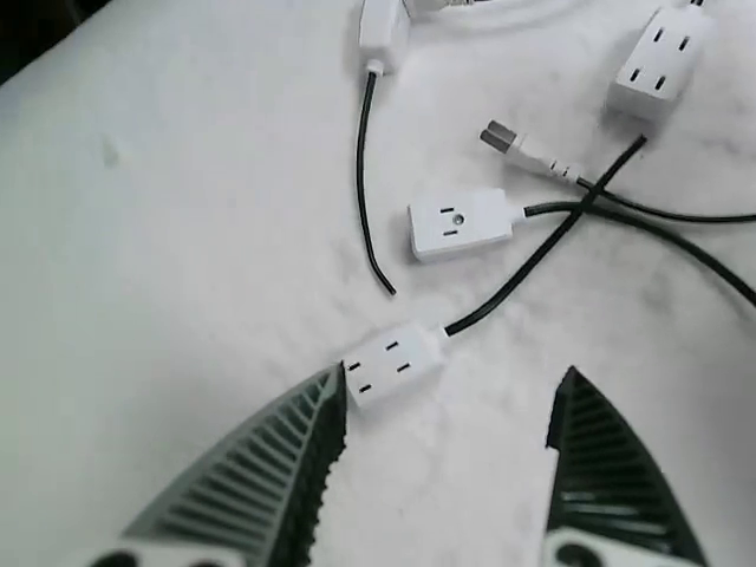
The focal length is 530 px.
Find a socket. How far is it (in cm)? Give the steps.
Position in the image: (395, 365)
Endpoints: (381, 334), (409, 385)
Size in the image = sqrt((409 - 381)^2 + (385 - 334)^2) = 58 px
Real size: about 3.0 cm
Depth = focal length * real size / size in the image = 530 * 3.0 / 58 = 27.4 cm
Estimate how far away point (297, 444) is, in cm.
10.0
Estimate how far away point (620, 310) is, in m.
0.251
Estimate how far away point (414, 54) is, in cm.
31.0
